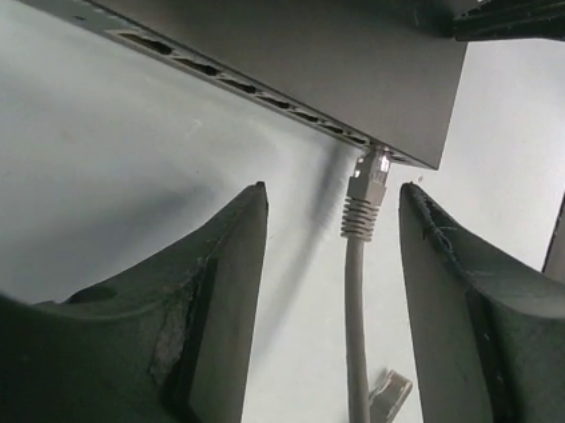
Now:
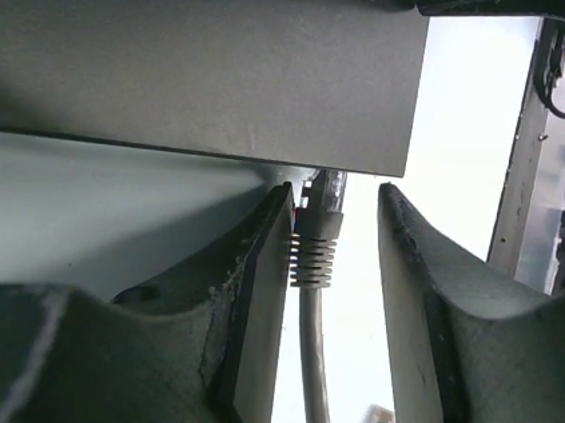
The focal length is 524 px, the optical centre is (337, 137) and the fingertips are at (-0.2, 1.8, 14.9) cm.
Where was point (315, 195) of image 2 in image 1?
[365, 168]
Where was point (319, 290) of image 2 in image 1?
[362, 242]
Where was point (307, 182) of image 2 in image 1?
[360, 158]
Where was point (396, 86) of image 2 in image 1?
[435, 91]
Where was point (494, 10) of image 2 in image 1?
[508, 34]
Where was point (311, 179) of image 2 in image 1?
[363, 156]
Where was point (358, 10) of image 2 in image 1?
[407, 30]
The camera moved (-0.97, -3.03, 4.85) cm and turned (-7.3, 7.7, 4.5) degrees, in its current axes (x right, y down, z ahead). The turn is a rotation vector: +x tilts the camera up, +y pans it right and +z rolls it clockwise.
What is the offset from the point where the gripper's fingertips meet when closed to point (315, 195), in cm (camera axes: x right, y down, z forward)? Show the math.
In image 1: (365, 168)
Lens distortion: small
With the camera's turn undone = (365, 168) rotated by (7.3, -7.7, -4.5) degrees = (294, 102)
Parallax in y = 102 - 195 = -93 px
Pixels from centre = 102 - 137 = -35 px
Depth = (focal length * move down - pixels from centre * move ahead) / parallax = (524 * (-3.03) - (-35) * 4.85) / (-93) = (-1587.72 - (-169.75)) / (-93) = -1417.97 / (-93) = 15.2 cm
Right of the camera = (x - centre x) * depth / focal length = (315 - 337) * 15.2 / 524 = -0.6 cm
Down from the camera = (y - centre y) * depth / focal length = (195 - 137) * 15.2 / 524 = 1.7 cm
Offset = (right, down, depth) - fingertips = (-0.6, 1.7, 15.2) - (-0.2, 1.8, 14.9) = (-0.4, -0.1, 0.3) cm
Between the fingers? yes
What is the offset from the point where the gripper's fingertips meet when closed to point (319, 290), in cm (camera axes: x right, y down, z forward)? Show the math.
In image 1: (362, 242)
Lens distortion: small
With the camera's turn undone = (362, 242) rotated by (7.3, -7.7, -4.5) degrees = (297, 175)
Parallax in y = 175 - 290 = -115 px
Pixels from centre = 175 - 137 = 38 px
Depth = (focal length * move down - pixels from centre * move ahead) / parallax = (524 * (-3.03) - 38 * 4.85) / (-115) = (-1587.72 - 184.3) / (-115) = -1772.02 / (-115) = 15.4 cm
Right of the camera = (x - centre x) * depth / focal length = (319 - 337) * 15.4 / 524 = -0.5 cm
Down from the camera = (y - centre y) * depth / focal length = (290 - 137) * 15.4 / 524 = 4.5 cm
Offset = (right, down, depth) - fingertips = (-0.5, 4.5, 15.4) - (-0.2, 1.8, 14.9) = (-0.3, 2.7, 0.5) cm
Between the fingers? no
